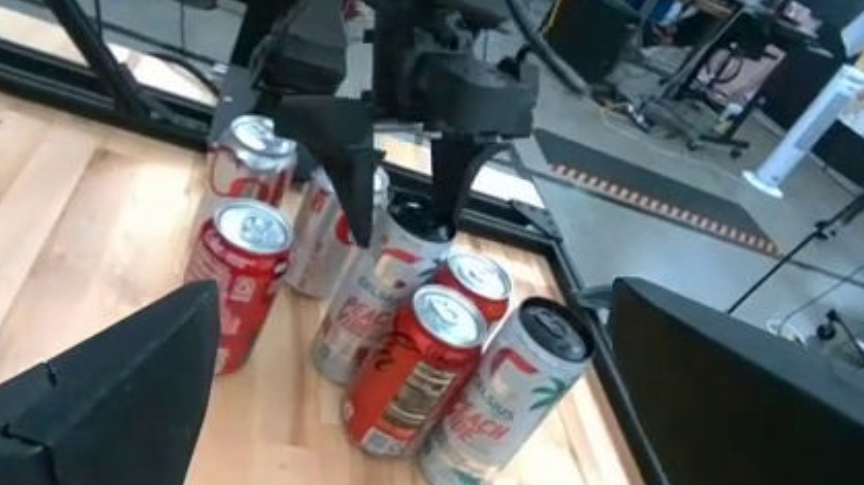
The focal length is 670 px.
Q1. In this image, is the red can located at (421, 362) narrower than 10 cm? Yes or no?
A1. yes

Q2. Would a 7 cm slot accommodate the canned beverage located at (541, 347) widthwise? Yes or no?
A2. yes

Q3. Checking: how far is the canned beverage located at (541, 347) from my camera right now (cm)?
A3. It's 40.8 cm away.

Q4. Quick check: how far is the red can located at (421, 362) from the silver cola can located at (394, 267) (cm)?
A4. Somewhere around 6.8 cm.

Q5. Need to know how long the red can located at (421, 362) is before moving on. Use cm.
A5. It's about 12.8 cm long.

